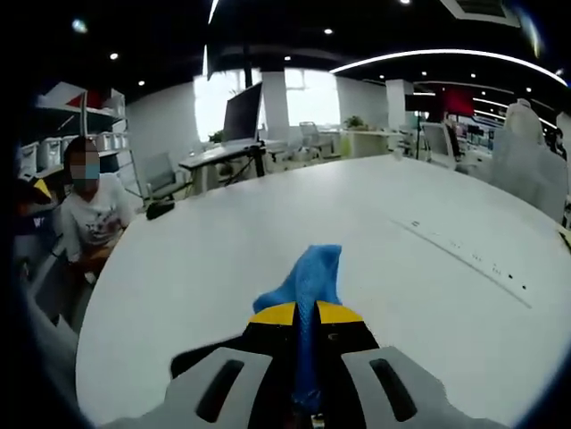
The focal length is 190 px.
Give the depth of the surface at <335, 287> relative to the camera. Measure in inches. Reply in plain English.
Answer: From the viewpoint of this photo, the surface at <335, 287> is 5.0 inches away.
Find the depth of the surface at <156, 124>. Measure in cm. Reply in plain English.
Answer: The distance from the camera to the surface at <156, 124> is 297.5 centimetres.
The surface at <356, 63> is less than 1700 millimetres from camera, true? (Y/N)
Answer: N
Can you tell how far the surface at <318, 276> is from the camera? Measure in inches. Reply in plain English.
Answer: Seen from the camera, the surface at <318, 276> lies at a depth of 4.9 inches.
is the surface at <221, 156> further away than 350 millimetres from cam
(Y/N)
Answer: Y
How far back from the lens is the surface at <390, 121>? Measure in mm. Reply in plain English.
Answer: Seen from the camera, the surface at <390, 121> lies at a depth of 4891 millimetres.
